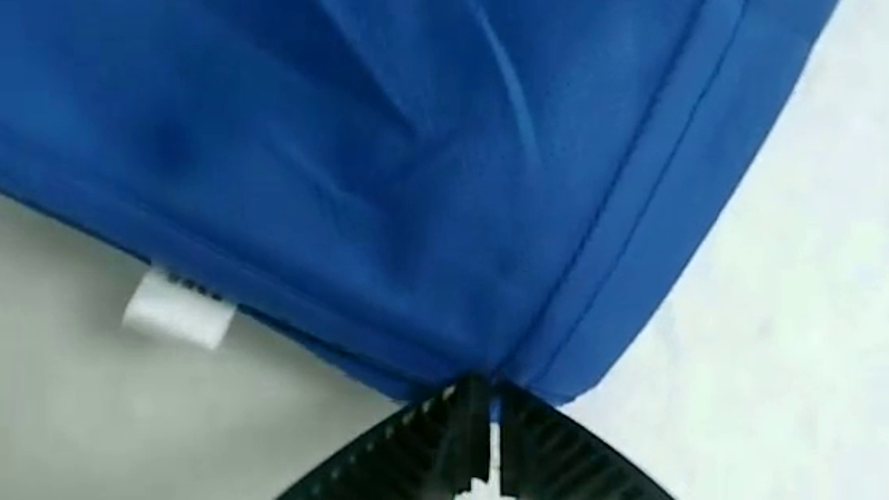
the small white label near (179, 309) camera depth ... 12 centimetres
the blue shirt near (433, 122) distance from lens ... 13 centimetres
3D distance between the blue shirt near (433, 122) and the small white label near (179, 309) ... 5 centimetres
